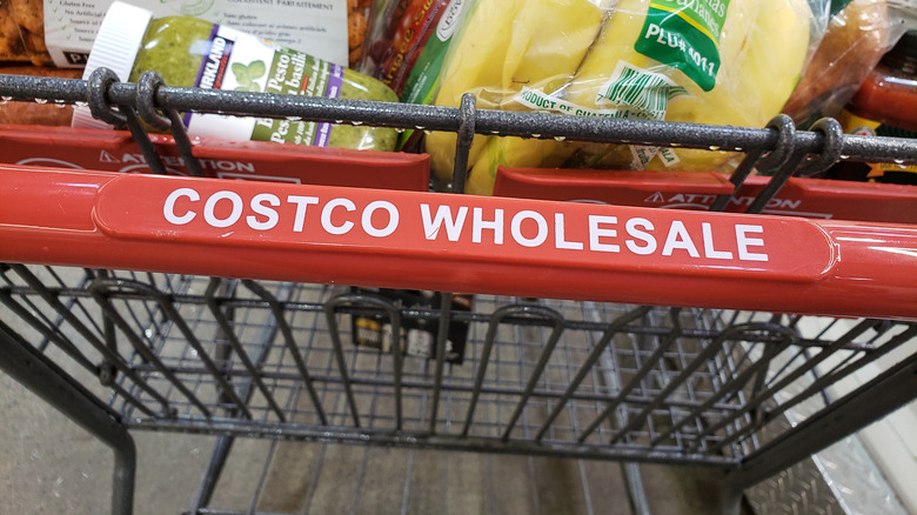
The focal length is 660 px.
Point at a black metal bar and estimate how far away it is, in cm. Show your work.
Pixel: (433, 442)
Edge pixels: (136, 423), (734, 461)
Apparent span = sqrt((734 - 136)^2 + (461 - 423)^2) = 599 px
Physical span: about 37.2 cm
Depth = focal length * physical span / apparent span = 660 * 37.2 / 599 = 41.0 cm
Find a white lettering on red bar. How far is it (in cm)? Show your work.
Pixel: (477, 226)
Edge pixels: (162, 207), (764, 245)
Apparent span = sqrt((764 - 162)^2 + (245 - 207)^2) = 603 px
Physical span: about 20.4 cm
Depth = focal length * physical span / apparent span = 660 * 20.4 / 603 = 22.3 cm
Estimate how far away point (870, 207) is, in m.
0.268
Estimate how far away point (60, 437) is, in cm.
53.1
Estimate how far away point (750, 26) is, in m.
0.278
